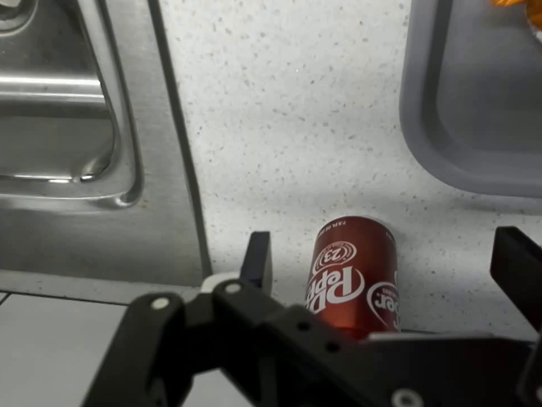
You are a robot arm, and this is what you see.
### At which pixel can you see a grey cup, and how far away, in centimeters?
Not in view.

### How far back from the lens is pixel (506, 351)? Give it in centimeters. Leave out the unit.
8.5

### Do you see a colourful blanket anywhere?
Nope.

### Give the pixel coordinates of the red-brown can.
(354, 271)

